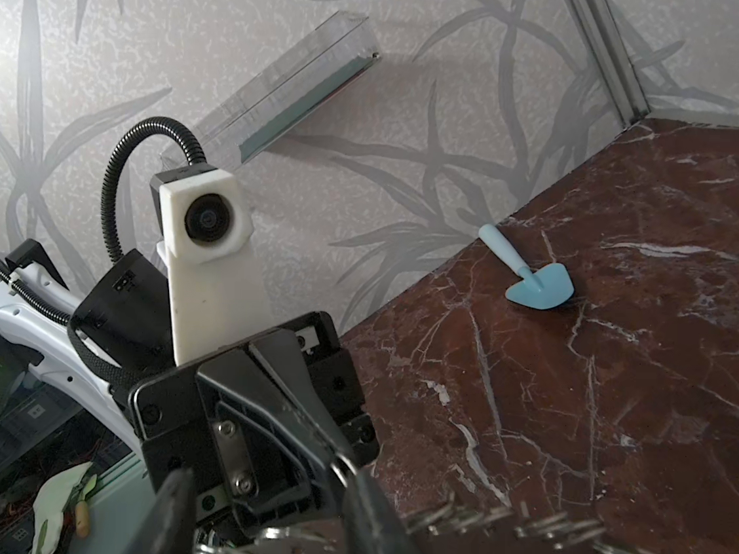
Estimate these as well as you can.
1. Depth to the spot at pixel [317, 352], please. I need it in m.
0.228 metres
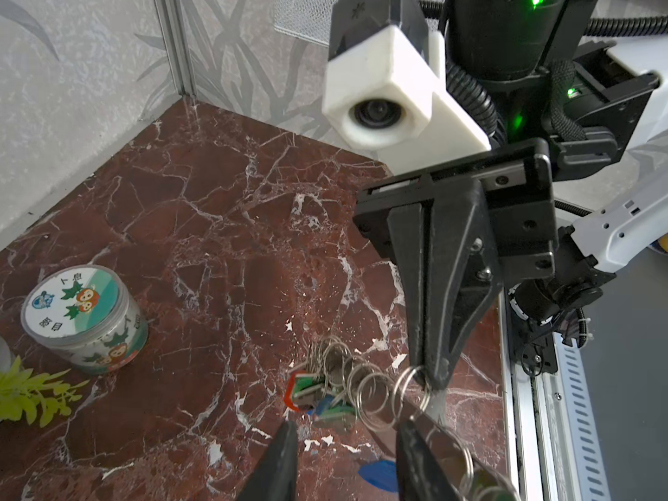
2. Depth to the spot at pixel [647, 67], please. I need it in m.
0.201 metres
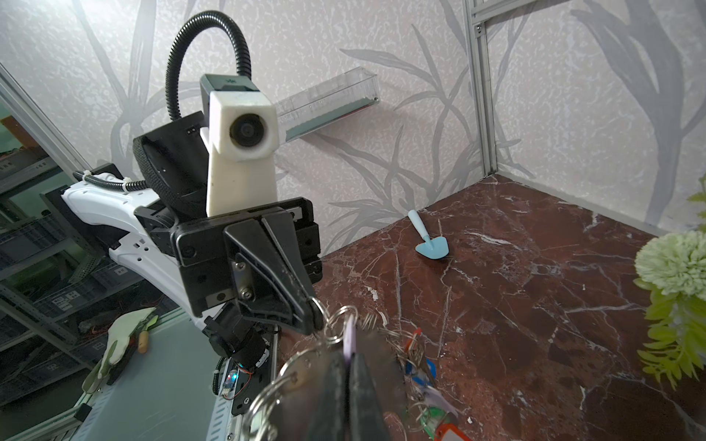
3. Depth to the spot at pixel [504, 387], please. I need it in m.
0.334 metres
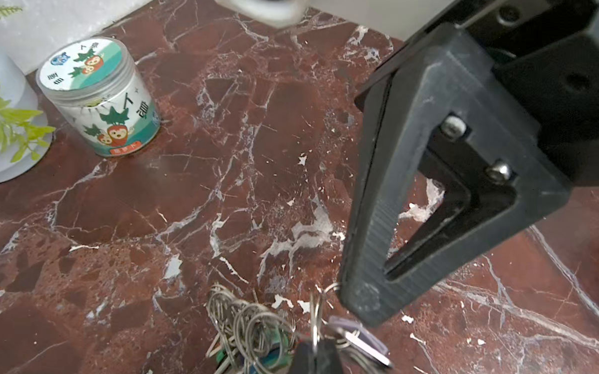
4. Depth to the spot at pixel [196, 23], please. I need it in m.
0.509 metres
